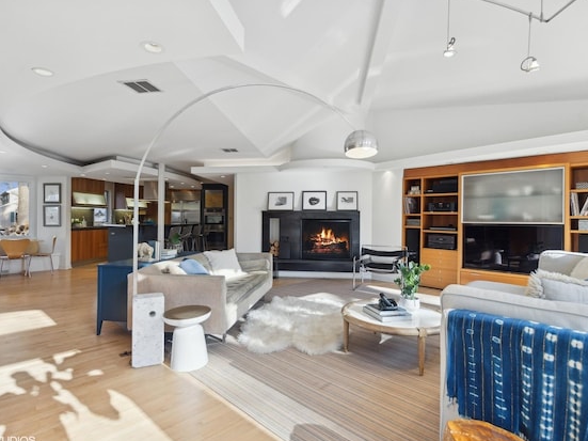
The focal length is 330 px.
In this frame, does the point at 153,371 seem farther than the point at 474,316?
Yes

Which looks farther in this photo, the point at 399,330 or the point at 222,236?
the point at 222,236

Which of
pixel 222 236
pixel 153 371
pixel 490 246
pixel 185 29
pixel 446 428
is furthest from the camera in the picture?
pixel 222 236

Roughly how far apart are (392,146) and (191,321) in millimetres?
5195

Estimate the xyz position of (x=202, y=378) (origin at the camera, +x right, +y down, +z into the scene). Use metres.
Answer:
(-0.73, 1.26, 2.66)

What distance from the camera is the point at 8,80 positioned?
249cm

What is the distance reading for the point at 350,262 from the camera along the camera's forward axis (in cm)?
686

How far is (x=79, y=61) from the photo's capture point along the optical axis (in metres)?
2.19

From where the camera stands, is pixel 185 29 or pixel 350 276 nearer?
pixel 185 29

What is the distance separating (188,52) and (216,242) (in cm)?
823

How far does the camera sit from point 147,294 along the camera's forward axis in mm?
3064

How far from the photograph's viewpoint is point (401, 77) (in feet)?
15.6

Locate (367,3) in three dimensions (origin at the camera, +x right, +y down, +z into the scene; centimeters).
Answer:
(63, -185, 287)

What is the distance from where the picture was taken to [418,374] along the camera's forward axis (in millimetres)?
2803

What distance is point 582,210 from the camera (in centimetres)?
486

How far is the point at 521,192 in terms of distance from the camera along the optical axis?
5372 millimetres

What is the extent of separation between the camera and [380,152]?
6707mm

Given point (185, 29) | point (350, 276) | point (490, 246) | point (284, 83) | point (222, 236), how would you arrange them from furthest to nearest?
point (222, 236) → point (350, 276) → point (490, 246) → point (284, 83) → point (185, 29)

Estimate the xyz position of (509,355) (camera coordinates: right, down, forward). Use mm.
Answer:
(1022, 638, 1600)

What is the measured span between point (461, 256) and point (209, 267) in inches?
169

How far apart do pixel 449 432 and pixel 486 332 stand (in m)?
0.51

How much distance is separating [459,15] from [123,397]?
4387 mm

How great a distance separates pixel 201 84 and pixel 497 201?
4.96 metres
